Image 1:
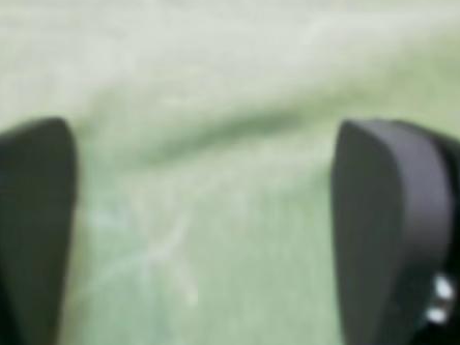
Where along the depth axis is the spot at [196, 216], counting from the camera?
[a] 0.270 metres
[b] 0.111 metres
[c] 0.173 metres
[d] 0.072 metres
b
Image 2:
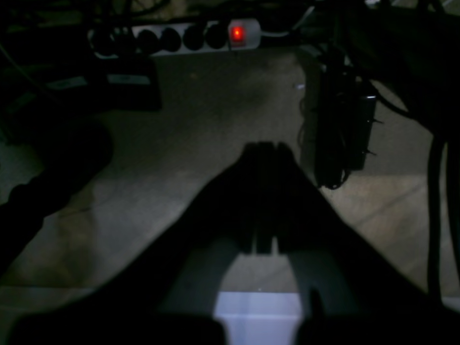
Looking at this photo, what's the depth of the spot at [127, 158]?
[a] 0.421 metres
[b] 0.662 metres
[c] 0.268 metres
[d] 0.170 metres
a
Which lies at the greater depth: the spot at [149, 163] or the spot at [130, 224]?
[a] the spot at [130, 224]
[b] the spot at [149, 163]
a
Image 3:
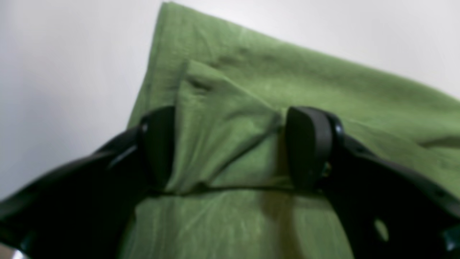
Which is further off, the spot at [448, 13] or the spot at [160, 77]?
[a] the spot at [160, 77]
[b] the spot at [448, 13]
b
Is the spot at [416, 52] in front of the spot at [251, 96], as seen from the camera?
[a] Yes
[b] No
b
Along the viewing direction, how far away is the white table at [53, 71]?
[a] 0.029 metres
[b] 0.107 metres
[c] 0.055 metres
b
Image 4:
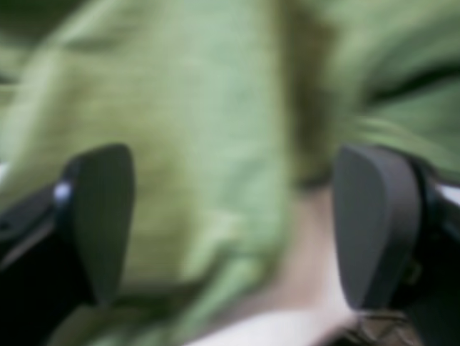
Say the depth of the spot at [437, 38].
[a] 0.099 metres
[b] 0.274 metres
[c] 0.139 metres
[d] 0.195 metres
d
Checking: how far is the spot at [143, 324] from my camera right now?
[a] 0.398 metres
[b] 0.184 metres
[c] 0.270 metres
b
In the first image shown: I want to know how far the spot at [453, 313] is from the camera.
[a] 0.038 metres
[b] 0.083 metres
b
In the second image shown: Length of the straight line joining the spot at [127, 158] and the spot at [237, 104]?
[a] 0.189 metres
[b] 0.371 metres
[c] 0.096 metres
a
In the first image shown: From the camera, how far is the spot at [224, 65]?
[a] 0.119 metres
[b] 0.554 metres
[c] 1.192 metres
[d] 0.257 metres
a
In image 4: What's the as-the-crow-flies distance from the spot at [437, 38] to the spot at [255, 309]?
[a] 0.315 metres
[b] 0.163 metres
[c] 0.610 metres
b
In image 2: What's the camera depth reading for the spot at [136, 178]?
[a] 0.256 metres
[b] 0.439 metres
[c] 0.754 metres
b
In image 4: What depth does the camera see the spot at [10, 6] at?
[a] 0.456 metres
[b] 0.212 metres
b
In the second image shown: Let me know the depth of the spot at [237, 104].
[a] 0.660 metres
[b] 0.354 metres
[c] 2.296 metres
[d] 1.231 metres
b
